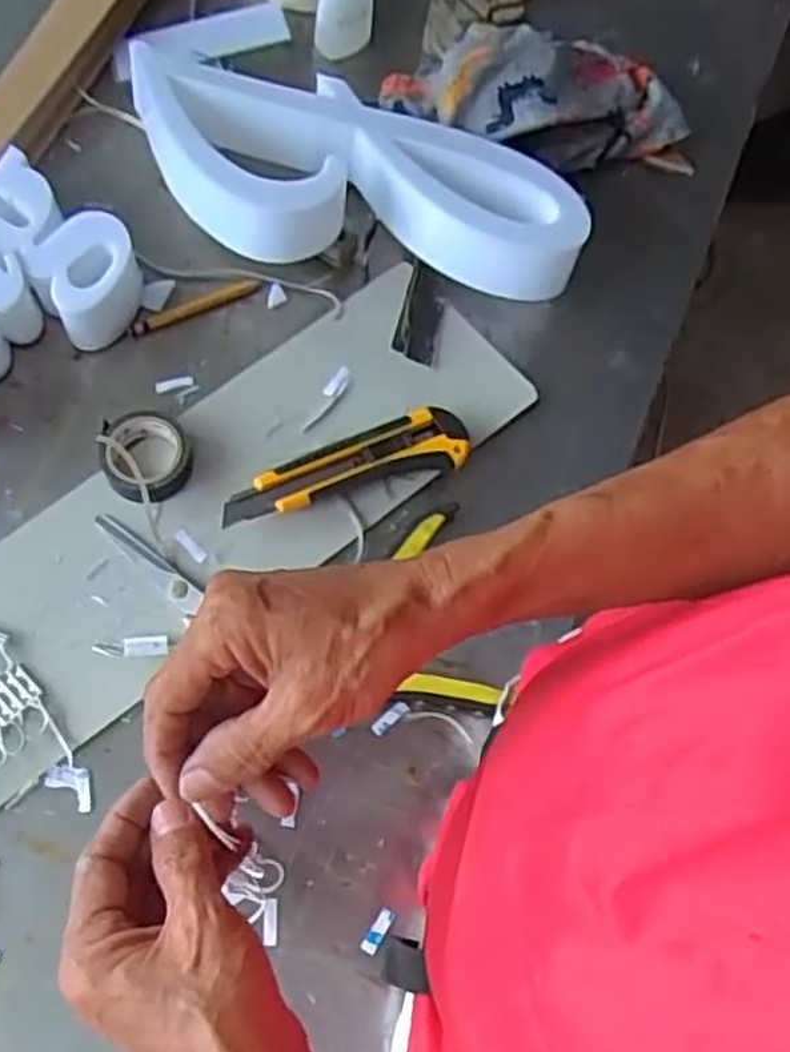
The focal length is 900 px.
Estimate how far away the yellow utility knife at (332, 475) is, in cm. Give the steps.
Edges: (224, 504), (469, 440)
Physical span across the line of sight ≈ 16.0 cm
Span in the image = sqrt((469 - 224)^2 + (504 - 440)^2) = 253 px
Distance = focal length * physical span / span in the image = 900 * 16.0 / 253 = 56.9 cm
